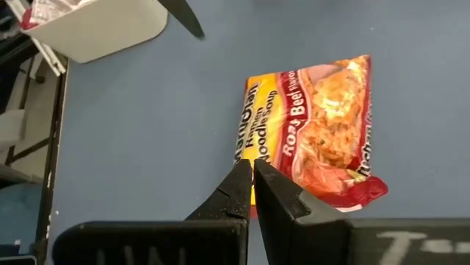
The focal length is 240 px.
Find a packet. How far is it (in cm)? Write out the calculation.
Location: (305, 127)
Edge pixels: (236, 148), (370, 131)
Span in pixels = √((370 − 236)² + (148 − 131)²) = 135 px
Actual span ≈ 9.6 cm
Distance = focal length × actual span ÷ span in pixels = 240 × 9.6 ÷ 135 = 17.1 cm
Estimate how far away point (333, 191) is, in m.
0.15
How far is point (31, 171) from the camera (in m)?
0.33
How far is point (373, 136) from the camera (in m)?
0.19
